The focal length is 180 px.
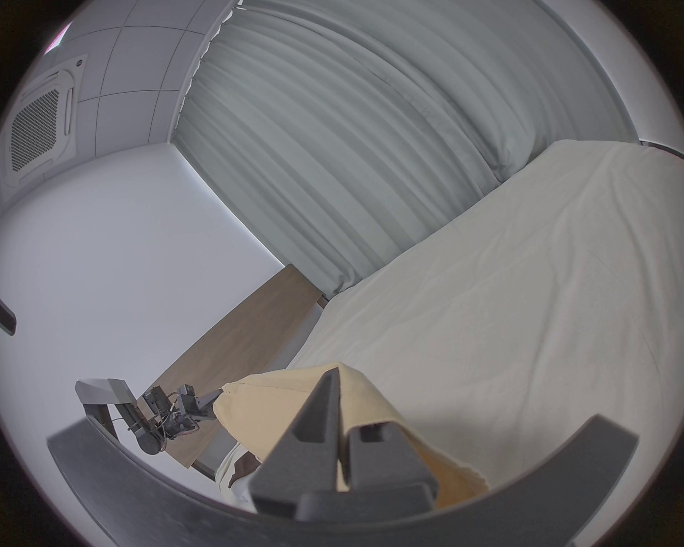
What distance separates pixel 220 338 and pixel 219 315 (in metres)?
0.193

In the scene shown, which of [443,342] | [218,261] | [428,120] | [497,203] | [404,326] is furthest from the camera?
[218,261]

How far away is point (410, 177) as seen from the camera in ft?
3.091

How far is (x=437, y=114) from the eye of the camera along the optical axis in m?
0.676

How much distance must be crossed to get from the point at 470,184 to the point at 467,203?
114 millimetres

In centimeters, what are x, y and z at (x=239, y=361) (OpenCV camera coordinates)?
(-58.0, 49.5, 90.9)

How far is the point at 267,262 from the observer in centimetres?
150.9

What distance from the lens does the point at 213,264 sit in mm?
1186

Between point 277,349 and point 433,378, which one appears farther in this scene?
point 277,349

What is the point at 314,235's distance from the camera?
136.2 centimetres

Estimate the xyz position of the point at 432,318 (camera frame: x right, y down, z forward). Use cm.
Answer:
(25.8, 12.7, 48.6)

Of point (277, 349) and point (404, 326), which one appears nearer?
point (404, 326)

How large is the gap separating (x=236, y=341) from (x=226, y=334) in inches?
2.98

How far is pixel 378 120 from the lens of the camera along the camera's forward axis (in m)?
0.834

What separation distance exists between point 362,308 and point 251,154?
1.342 m

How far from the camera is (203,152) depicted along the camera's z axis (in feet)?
4.118

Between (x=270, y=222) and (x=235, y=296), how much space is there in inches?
24.96

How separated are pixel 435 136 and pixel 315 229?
98.2 centimetres

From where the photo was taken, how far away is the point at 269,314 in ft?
3.939

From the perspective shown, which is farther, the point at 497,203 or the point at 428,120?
the point at 428,120

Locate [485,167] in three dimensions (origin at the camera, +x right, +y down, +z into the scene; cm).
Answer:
(75.2, -55.4, 73.1)

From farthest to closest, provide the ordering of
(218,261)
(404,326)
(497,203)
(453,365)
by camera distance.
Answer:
(218,261), (497,203), (404,326), (453,365)

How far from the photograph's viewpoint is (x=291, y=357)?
1.151 meters
